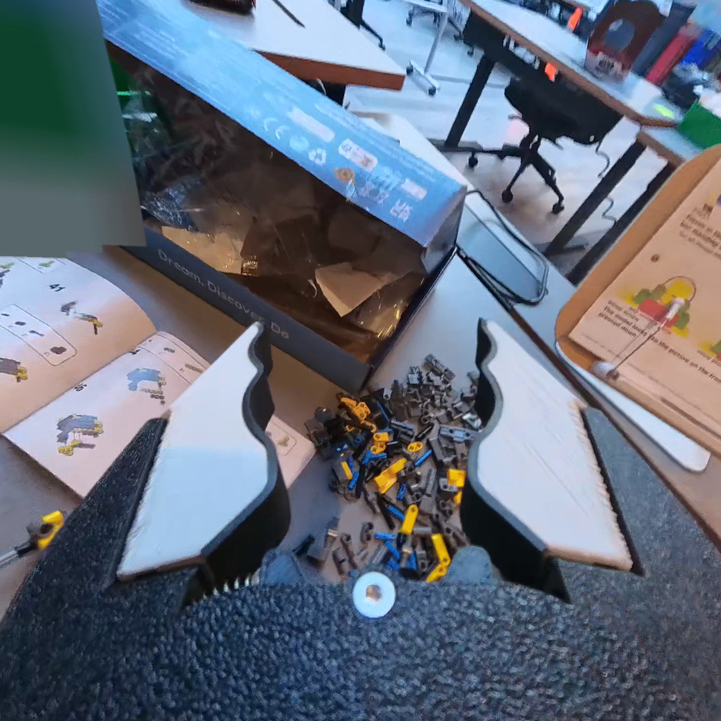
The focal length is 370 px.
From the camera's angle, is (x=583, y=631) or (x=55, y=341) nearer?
(x=583, y=631)

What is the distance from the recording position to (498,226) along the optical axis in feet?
2.068

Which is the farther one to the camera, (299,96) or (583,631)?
(299,96)

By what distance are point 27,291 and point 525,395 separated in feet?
1.279

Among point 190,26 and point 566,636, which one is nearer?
point 566,636

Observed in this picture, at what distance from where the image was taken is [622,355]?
14.36 inches

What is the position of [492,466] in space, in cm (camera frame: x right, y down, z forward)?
(2.7, 2.2, 7.5)

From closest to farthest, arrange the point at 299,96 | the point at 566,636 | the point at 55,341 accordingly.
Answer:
the point at 566,636 → the point at 299,96 → the point at 55,341

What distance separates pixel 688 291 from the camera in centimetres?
33.7

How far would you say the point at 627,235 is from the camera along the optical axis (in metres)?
0.343

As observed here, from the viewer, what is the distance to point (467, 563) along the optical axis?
0.058 m

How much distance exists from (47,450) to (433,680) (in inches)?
12.03

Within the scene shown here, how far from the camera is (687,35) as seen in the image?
389.5 cm

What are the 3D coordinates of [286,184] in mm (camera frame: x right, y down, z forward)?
(-70, -171, 361)

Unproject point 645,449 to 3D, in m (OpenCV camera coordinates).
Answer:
(0.340, 0.106, 0.422)

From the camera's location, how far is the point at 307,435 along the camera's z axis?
326mm

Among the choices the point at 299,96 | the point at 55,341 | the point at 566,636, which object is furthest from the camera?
the point at 55,341

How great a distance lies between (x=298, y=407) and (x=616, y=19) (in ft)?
6.981

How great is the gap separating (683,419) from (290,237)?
0.426 metres

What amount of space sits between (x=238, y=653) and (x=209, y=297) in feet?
1.196

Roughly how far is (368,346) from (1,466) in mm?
282

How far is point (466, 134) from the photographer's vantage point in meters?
2.668

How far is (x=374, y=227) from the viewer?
39.0cm
